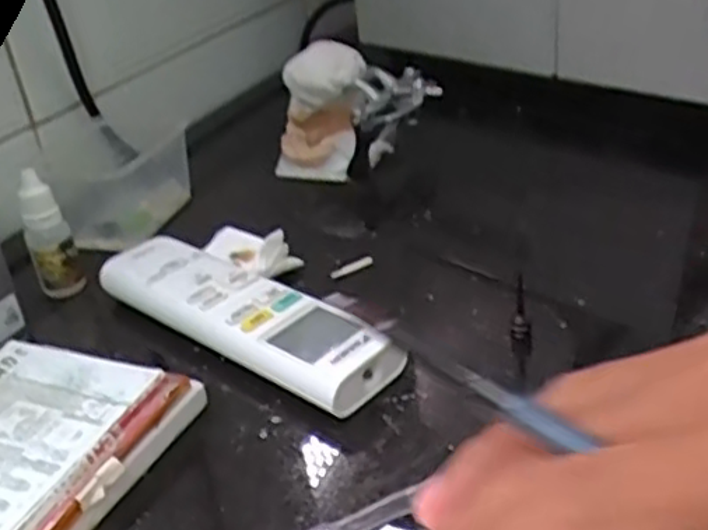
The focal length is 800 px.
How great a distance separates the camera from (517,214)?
678 mm

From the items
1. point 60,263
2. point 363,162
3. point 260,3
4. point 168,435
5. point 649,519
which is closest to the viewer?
point 649,519

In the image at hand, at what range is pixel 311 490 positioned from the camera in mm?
293

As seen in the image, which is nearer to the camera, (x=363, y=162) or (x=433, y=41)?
(x=363, y=162)

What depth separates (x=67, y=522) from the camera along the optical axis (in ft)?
0.916

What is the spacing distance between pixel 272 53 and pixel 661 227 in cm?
56.1

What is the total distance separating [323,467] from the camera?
0.991ft

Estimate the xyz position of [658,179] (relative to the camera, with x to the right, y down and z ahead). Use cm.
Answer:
(22.8, -6.4, 59.5)

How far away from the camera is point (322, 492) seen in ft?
0.960

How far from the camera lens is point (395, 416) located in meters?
0.326

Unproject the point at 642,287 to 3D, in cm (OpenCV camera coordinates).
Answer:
(24.5, 1.9, 67.4)

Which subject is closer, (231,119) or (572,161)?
(572,161)

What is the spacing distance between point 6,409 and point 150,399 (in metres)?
0.056

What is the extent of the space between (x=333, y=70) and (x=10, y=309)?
0.258 metres

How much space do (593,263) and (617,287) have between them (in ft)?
0.105

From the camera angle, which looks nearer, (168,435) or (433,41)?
(168,435)

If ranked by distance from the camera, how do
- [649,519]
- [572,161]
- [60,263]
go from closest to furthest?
[649,519] < [60,263] < [572,161]

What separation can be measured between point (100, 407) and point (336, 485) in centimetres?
9.7

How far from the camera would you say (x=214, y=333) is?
14.47 inches

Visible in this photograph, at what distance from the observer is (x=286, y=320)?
1.181 ft

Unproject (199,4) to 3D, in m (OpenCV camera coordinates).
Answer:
(-0.185, -0.311, 0.963)

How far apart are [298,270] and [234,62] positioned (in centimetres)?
63.8

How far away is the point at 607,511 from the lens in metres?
0.143
